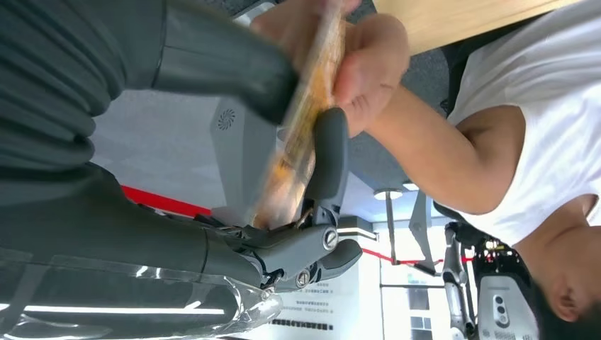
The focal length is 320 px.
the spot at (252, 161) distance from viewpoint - 1248 mm
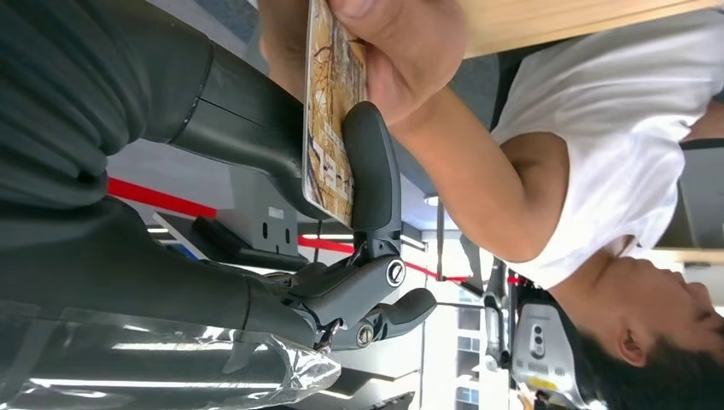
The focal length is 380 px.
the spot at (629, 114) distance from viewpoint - 580 mm
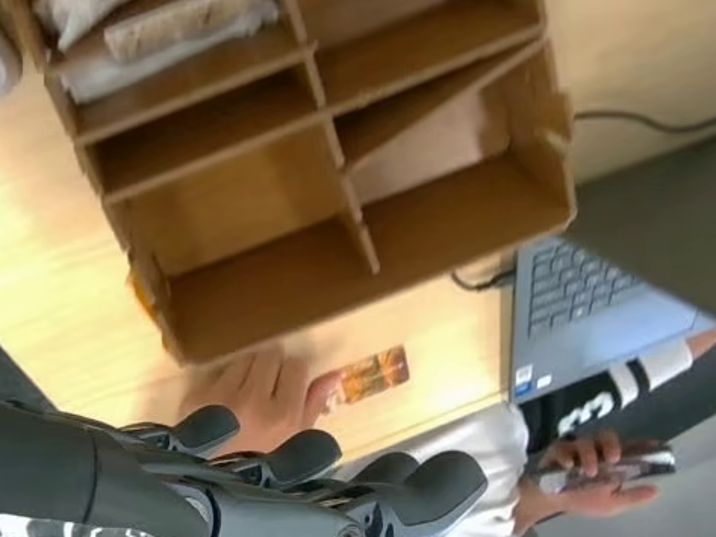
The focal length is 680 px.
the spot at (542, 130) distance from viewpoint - 336 mm
